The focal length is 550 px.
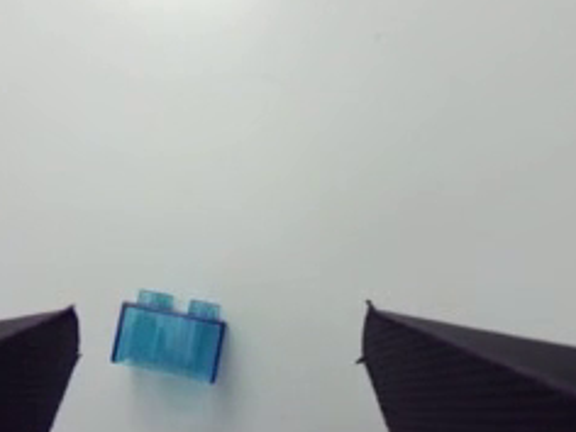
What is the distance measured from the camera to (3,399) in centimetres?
7.3

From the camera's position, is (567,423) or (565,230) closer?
(567,423)

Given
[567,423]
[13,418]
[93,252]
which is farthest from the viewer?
[93,252]

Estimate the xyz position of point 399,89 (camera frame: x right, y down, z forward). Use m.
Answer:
(0.044, -0.048, 0.207)

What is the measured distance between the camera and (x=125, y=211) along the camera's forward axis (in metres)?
0.191

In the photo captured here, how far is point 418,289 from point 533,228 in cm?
5.4

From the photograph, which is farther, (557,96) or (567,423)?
(557,96)

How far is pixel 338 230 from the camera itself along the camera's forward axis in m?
0.197

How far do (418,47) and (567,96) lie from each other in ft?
0.232

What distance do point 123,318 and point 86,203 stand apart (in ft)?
0.173

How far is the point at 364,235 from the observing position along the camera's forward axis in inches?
7.77

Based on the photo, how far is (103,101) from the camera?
197mm

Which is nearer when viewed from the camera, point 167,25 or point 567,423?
point 567,423

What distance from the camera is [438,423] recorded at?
0.267 feet

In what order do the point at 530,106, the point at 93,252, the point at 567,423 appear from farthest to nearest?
the point at 530,106 > the point at 93,252 > the point at 567,423

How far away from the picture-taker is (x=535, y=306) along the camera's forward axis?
199 millimetres

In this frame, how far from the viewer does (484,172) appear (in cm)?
20.5

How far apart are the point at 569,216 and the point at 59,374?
0.639 ft

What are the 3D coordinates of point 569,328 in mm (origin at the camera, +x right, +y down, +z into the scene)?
(114, 46, 199)

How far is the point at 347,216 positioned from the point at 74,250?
0.099 m

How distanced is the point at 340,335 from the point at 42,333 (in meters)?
0.122

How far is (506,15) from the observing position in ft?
0.714

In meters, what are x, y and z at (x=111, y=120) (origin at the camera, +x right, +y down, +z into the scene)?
(-0.065, -0.035, 0.196)
